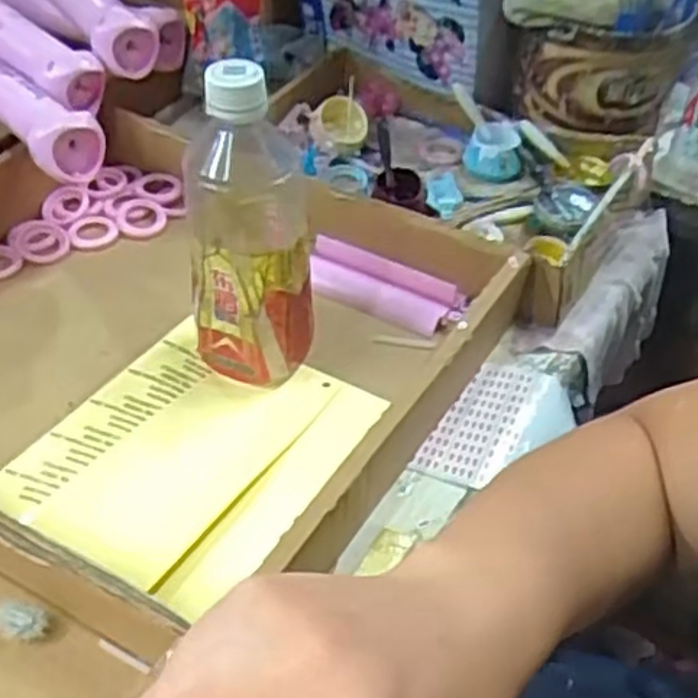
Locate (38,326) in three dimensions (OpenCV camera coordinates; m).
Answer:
(-0.211, -0.011, 0.599)

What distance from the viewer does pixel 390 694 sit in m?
0.183

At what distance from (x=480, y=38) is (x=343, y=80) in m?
0.140

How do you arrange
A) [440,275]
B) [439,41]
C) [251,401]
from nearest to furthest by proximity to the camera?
[251,401], [440,275], [439,41]

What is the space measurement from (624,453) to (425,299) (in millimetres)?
270

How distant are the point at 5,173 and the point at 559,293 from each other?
410 millimetres

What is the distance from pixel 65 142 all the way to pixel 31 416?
185 millimetres

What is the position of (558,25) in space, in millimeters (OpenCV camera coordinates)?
(160, -239, 701)

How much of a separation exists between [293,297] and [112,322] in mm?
152

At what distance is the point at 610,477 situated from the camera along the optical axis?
34.1 cm

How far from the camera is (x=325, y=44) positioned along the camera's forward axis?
2.682 feet

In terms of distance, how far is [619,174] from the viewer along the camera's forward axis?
67.0 cm

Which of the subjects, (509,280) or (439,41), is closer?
(509,280)

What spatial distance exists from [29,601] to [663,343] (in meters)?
0.712

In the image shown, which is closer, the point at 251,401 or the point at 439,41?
the point at 251,401

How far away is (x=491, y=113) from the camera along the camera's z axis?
76.5 centimetres

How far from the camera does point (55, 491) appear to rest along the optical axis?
1.514 feet

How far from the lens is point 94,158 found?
619mm

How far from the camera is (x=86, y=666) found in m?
0.410

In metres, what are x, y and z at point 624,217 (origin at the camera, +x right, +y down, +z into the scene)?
(0.201, -0.091, 0.650)

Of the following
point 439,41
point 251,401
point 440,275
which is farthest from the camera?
point 439,41

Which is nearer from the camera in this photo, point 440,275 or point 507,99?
point 440,275

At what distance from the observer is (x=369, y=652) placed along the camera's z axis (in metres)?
0.191
